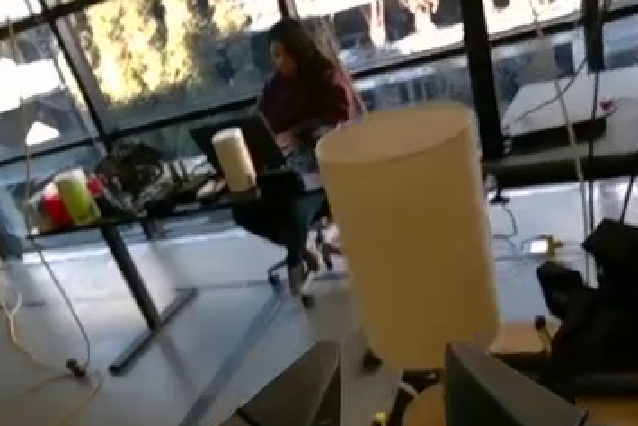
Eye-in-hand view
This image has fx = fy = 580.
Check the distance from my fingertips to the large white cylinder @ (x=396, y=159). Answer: Estimated at 16.4 in.
